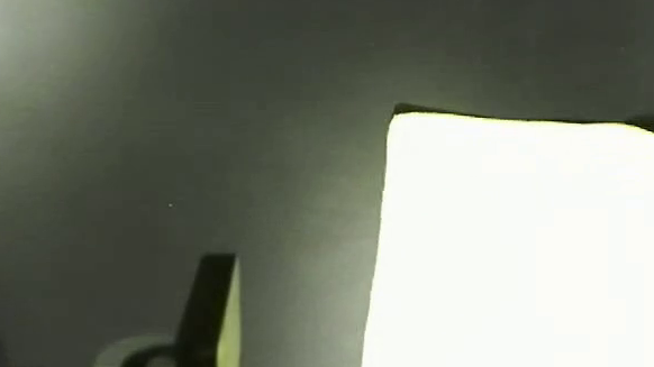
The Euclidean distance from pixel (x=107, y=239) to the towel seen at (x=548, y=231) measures 34.8 cm.
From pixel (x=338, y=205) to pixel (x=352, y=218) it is 1.5 cm.
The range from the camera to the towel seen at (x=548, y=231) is 61.2 cm.
